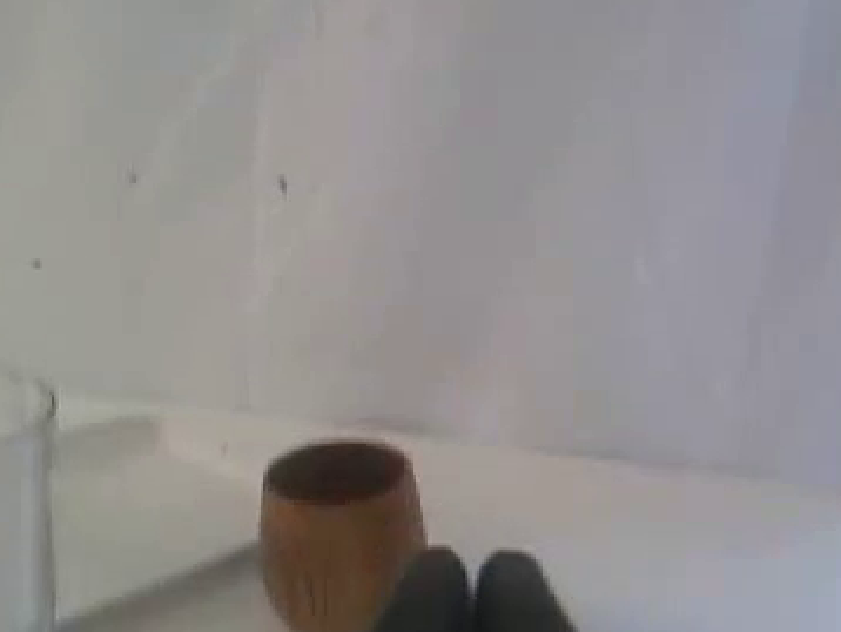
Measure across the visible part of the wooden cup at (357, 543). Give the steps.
True span ≈ 7.4 cm
Opposite edges: (261, 543), (424, 543)
Span in pixels = 424 - 261 = 163 px
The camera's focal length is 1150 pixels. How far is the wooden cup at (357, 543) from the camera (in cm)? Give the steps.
Depth = focal length × true span / span in pixels = 1150 × 7.4 / 163 = 52.2 cm
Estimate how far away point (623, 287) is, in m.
0.727
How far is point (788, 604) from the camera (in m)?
0.605
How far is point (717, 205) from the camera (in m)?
0.707
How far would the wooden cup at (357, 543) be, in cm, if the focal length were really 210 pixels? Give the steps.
Depth = focal length × true span / span in pixels = 210 × 7.4 / 163 = 9.5 cm
